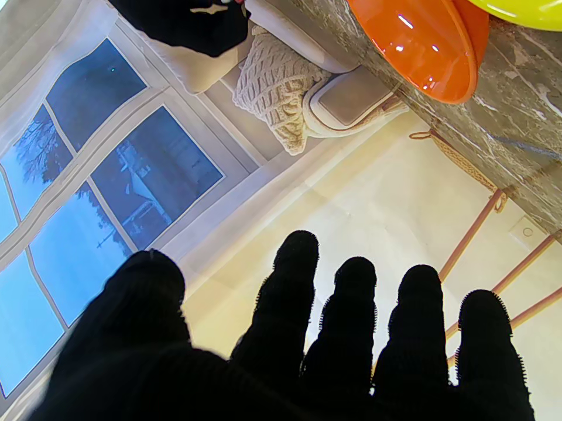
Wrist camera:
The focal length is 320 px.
The z-distance from the camera to pixel (x=208, y=171) is 23.4 inches.
Along the camera's viewing axis, pixel (x=193, y=334) is 20.6 inches out.
From the lens, pixel (x=330, y=187) is about 20.5 inches away.
In camera coordinates, pixel (x=333, y=197) has a depth of 20.3 inches.
Seen from the camera, pixel (x=105, y=192) lies at a depth of 25.8 inches.
Of pixel (x=170, y=230) and pixel (x=441, y=104), the one nearer the lens is pixel (x=441, y=104).
A string stretched from pixel (x=208, y=171) to pixel (x=170, y=230) would measure 4.9 inches.
